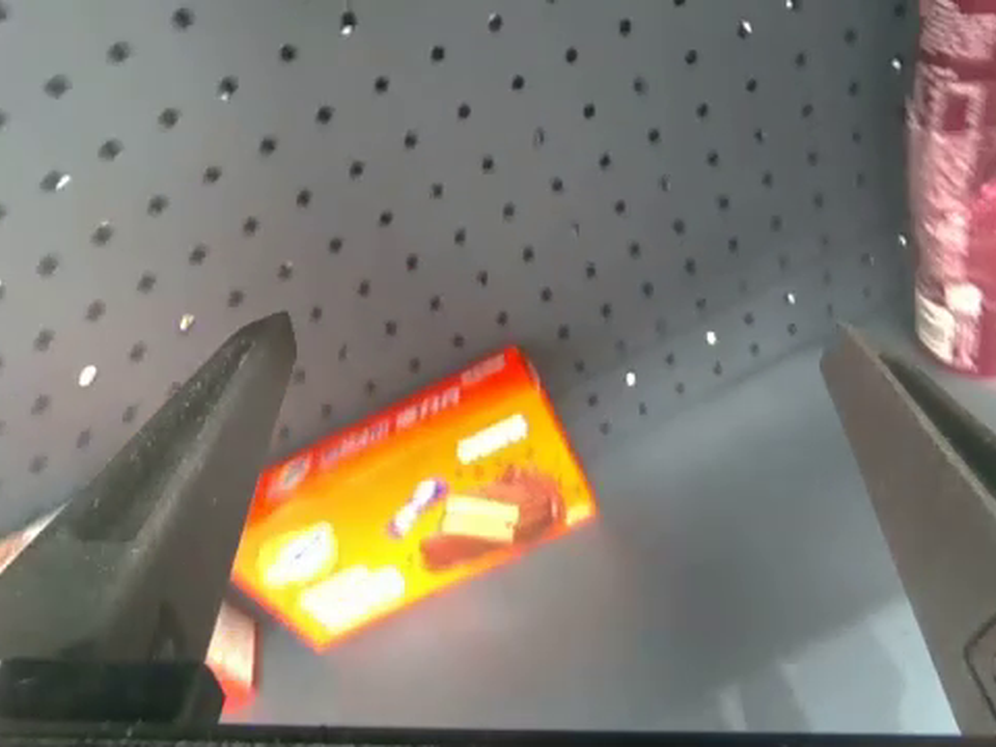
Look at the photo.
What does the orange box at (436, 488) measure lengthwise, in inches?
6.0
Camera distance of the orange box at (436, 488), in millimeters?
300
